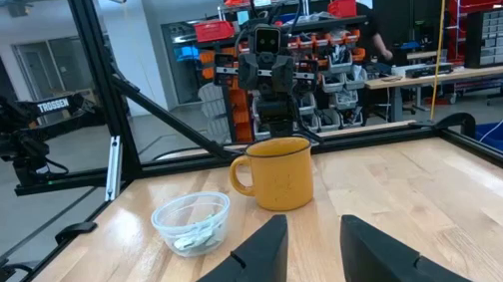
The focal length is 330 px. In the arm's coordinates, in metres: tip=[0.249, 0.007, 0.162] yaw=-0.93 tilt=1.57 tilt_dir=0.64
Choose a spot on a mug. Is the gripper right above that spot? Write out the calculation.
Mug: at (275, 158)
Where the gripper would land: below the image
Gap right in the image ≈ -0.030 m
Gap up in the image ≈ 0.351 m
Image right, in the arm's axes = (cos(yaw), sin(yaw)) = (cos(-0.93), sin(-0.93)) = (0.598, -0.802)
Image up, in the arm's axes = (-sin(yaw), cos(yaw)) = (0.802, 0.598)
Move = gap right × image right + gap up × image up = -0.030 × (0.598, -0.802) + 0.351 × (0.802, 0.598) = (0.264, 0.234) m
New position = tip + move = (0.249, 0.007) + (0.264, 0.234) = (0.513, 0.241) m
Length of the move = √(0.264² + 0.234²) = 0.353 m
Lined up (within 0.02 m)? 0.353 ≥ 0.02, so no
